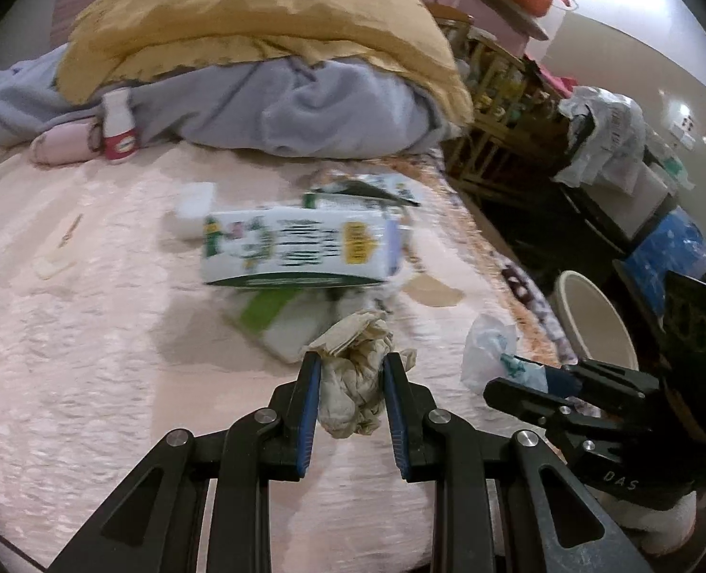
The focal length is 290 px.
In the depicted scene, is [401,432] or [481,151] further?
[481,151]

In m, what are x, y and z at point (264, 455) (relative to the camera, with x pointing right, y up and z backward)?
(-0.023, -0.044, -0.066)

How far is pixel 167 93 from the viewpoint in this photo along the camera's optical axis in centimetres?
26.1

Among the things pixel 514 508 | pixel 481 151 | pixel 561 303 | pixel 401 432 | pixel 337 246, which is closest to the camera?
pixel 514 508

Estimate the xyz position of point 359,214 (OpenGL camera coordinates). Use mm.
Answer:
(4, 47, -188)

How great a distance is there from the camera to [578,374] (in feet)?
0.48

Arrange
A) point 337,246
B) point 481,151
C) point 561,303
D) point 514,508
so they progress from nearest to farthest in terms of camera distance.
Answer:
point 514,508 < point 337,246 < point 561,303 < point 481,151

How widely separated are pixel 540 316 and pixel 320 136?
0.32 meters

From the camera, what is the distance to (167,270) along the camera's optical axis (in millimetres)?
221

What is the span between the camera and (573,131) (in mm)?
848

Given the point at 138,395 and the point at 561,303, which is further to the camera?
the point at 561,303

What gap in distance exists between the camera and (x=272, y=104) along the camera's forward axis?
0.28m

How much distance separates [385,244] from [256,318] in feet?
0.33

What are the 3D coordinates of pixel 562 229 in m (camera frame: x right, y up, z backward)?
(1.028, 0.283, -1.158)

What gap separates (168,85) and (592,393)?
0.53 m

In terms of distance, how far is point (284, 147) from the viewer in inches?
12.35

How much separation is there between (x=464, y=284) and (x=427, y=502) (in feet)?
0.70

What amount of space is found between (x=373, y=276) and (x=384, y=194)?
0.483ft

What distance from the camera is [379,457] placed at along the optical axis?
16.0 centimetres

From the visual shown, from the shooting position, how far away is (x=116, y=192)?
253 millimetres

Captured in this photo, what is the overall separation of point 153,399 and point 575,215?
4.800 feet

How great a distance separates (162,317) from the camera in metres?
0.19

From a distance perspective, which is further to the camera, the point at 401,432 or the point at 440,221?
the point at 440,221
